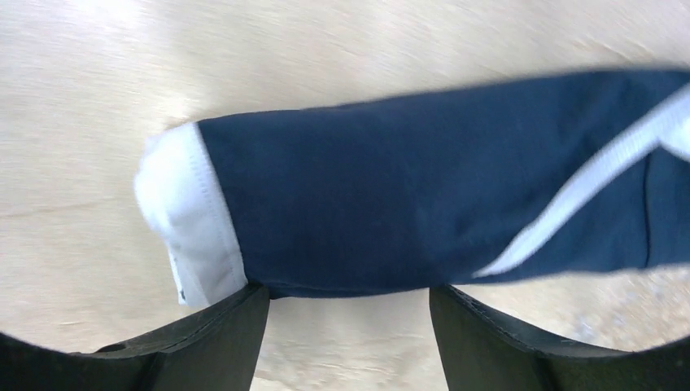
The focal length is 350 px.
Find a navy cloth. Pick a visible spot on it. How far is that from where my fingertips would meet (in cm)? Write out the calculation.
Where the fingertips would meet: pixel (345, 287), depth ≈ 14.6 cm
Navy cloth: pixel (384, 191), depth ≈ 13.5 cm
Ahead = object depth − fingertip depth = 13.5 − 14.6 = -1.1 cm
Right of the fingertips ≈ 1.5 cm
Down from the fingertips ≈ -3.9 cm
Straight-line distance = √(ahead² + right² + down²) = √((-1.1)² + 1.5² + (-3.9)²) = 4.3 cm
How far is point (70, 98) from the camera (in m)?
0.12
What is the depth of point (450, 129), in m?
0.13
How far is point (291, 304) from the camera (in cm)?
15.9
